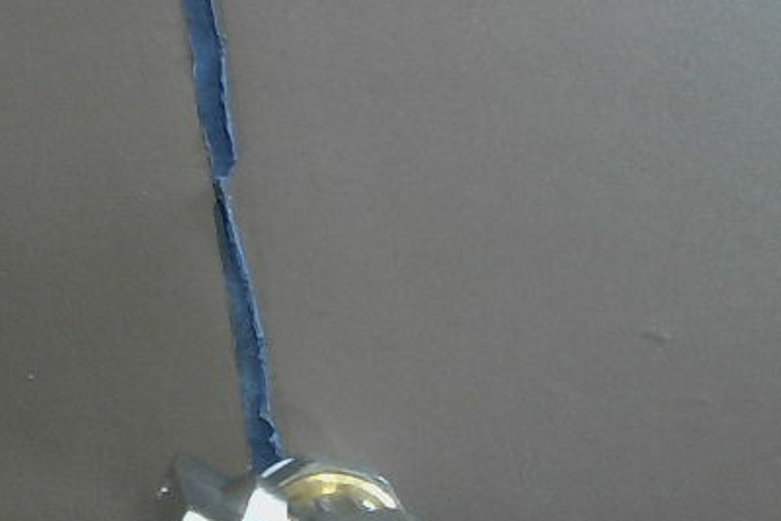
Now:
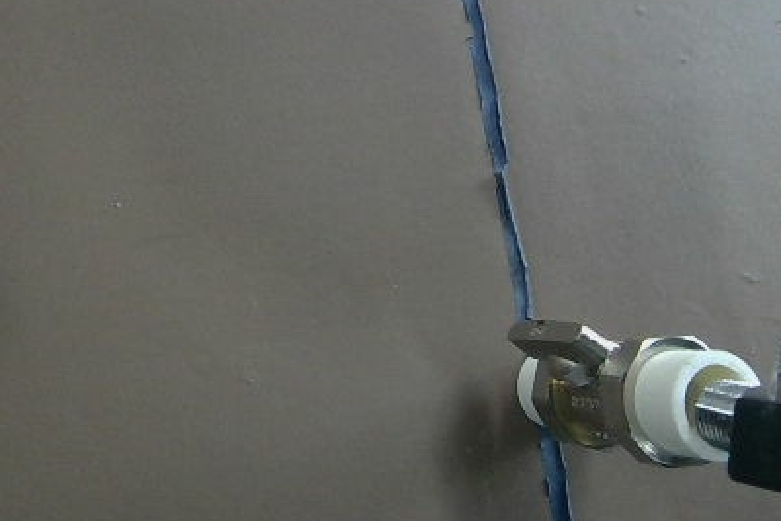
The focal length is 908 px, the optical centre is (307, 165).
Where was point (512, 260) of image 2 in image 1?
[238, 325]
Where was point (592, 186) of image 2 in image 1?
[386, 195]
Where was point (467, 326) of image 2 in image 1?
[155, 435]
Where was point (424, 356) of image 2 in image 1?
[78, 486]
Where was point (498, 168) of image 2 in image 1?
[219, 175]
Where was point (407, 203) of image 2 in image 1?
[54, 239]
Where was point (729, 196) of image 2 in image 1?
[629, 201]
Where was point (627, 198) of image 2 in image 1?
[448, 212]
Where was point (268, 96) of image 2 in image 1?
out of view
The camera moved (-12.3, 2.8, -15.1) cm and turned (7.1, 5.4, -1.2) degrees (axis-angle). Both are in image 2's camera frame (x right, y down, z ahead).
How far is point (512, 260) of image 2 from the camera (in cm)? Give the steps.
Same point in image 1: (238, 325)
Lens distortion: small
Corrected for the turn = (238, 325) rotated by (-7.1, -5.4, 1.2) degrees = (143, 445)
Disparity in x = 143 − 512 = -369 px
Pixels from centre = 143 − 307 = -164 px
Depth = (focal length × move right − pixels from centre × move ahead) ÷ disparity = (908 × (-12.3) − (-164) × (-15.1)) ÷ (-369) = (-11168.4 − 2476.4) ÷ (-369) = -13644.8 ÷ (-369) = 37.0 cm
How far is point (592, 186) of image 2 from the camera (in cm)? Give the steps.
Same point in image 1: (386, 195)
Lens distortion: small
Corrected for the turn = (386, 195) rotated by (-7.1, -5.4, 1.2) degrees = (299, 309)
Disparity in x = 299 − 592 = -293 px
Pixels from centre = 299 − 307 = -8 px
Depth = (focal length × move right − pixels from centre × move ahead) ÷ disparity = (908 × (-12.3) − (-8) × (-15.1)) ÷ (-293) = (-11168.4 − 120.8) ÷ (-293) = -11289.2 ÷ (-293) = 38.5 cm
